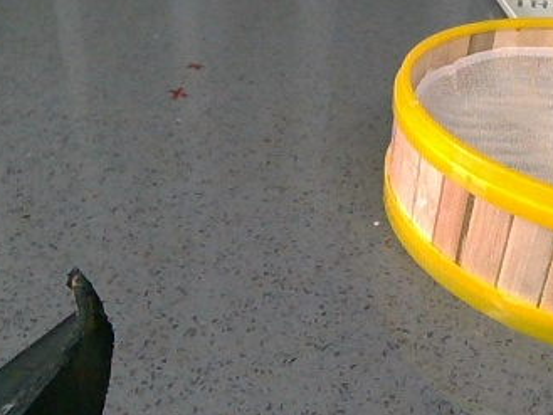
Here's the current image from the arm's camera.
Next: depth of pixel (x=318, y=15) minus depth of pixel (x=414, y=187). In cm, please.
Roughly 31.3 centimetres farther from the camera.

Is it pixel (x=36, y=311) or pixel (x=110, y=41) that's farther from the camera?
Pixel (x=110, y=41) lies farther out.

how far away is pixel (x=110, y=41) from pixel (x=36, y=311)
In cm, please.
~31.3 centimetres

